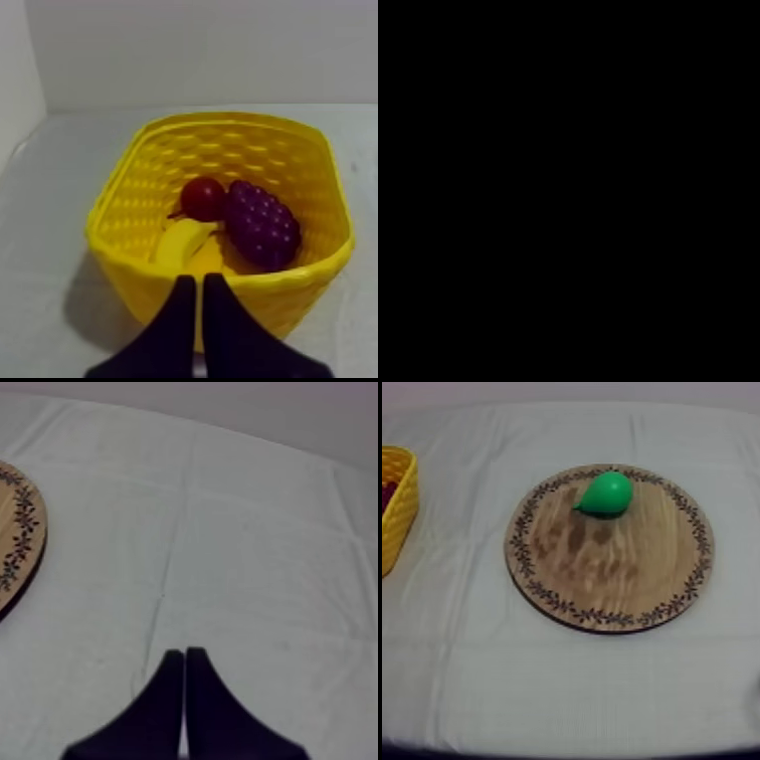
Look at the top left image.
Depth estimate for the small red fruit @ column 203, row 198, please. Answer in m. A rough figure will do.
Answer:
0.39 meters
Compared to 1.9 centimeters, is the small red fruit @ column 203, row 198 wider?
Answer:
yes
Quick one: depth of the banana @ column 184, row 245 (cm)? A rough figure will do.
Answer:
36 centimeters
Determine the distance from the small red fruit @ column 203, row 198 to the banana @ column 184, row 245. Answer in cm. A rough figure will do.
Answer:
6 centimeters
